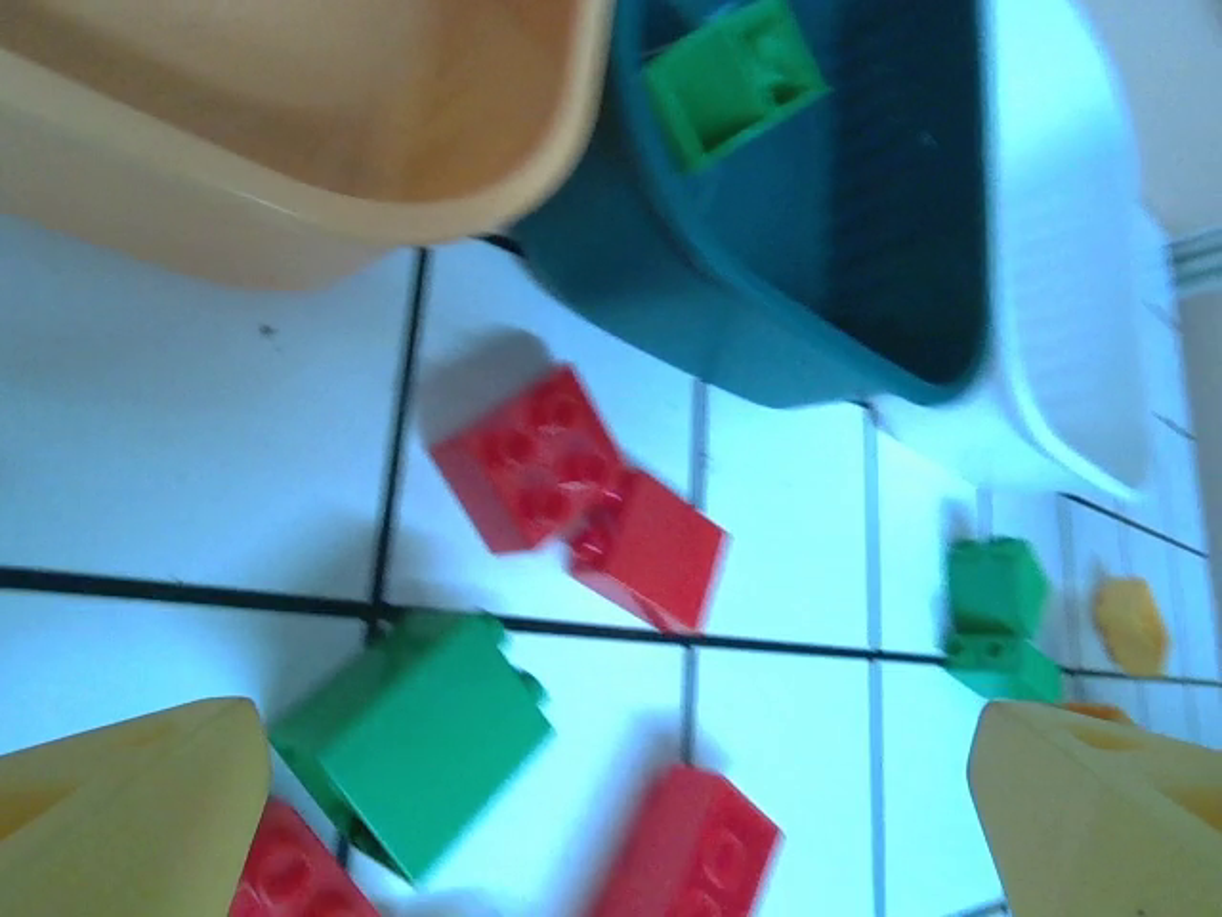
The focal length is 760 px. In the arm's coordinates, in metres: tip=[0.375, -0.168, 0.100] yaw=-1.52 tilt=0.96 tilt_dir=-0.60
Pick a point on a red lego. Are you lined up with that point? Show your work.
Red lego: at (537, 459)
Going straight down, the gripper lands at: (404, 710)
Gap right in the picture ≈ 0.035 m
Gap up in the picture ≈ 0.054 m
Picture right, in the arm's axes = (cos(yaw), sin(yaw)) = (cos(-1.52), sin(-1.52)) = (0.051, -0.999)
Picture up, in the arm's axes = (-sin(yaw), cos(yaw)) = (0.999, 0.051)
Move = gap right × picture right + gap up × picture up = 0.035 × (0.051, -0.999) + 0.054 × (0.999, 0.051) = (0.056, -0.032) m
Target = tip + move = (0.375, -0.168) + (0.056, -0.032) = (0.431, -0.200) m
Length of the move = √(0.056² + (-0.032)²) = 0.064 m
Lined up (within 0.02 m)? 0.064 ≥ 0.02, so no
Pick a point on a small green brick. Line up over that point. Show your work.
Small green brick: at (999, 667)
Going straight down, the gripper lands at: (404, 710)
Gap right in the picture ≈ 0.259 m
Gap up in the picture ≈ 0.005 m
Picture right, in the arm's axes = (cos(yaw), sin(yaw)) = (cos(-1.52), sin(-1.52)) = (0.051, -0.999)
Picture up, in the arm's axes = (-sin(yaw), cos(yaw)) = (0.999, 0.051)
Move = gap right × picture right + gap up × picture up = 0.259 × (0.051, -0.999) + 0.005 × (0.999, 0.051) = (0.018, -0.258) m
Target = tip + move = (0.375, -0.168) + (0.018, -0.258) = (0.393, -0.426) m
Length of the move = √(0.018² + (-0.258)²) = 0.259 m
Lined up before the move (within 0.02 m)? 0.259 ≥ 0.02, so no
